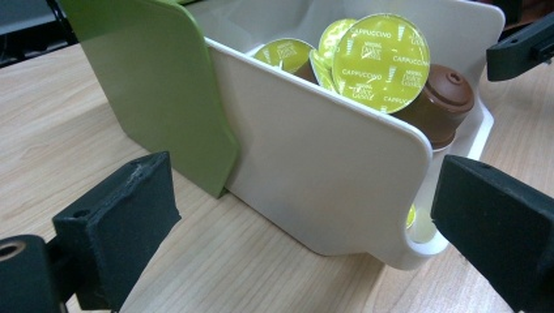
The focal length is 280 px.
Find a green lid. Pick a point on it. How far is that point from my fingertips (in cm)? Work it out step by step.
Where the fingertips would meet: at (301, 175), depth ≈ 11.4 cm
Green lid: at (382, 61), depth ≈ 15.7 cm
Ahead = object depth − fingertip depth = 15.7 − 11.4 = 4.3 cm
Right of the fingertips ≈ 4.9 cm
Down from the fingertips ≈ -6.0 cm
Straight-line distance = √(ahead² + right² + down²) = √(4.3² + 4.9² + (-6.0)²) = 8.9 cm
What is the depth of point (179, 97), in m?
0.152
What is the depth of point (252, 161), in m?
0.155
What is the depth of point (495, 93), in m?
0.293
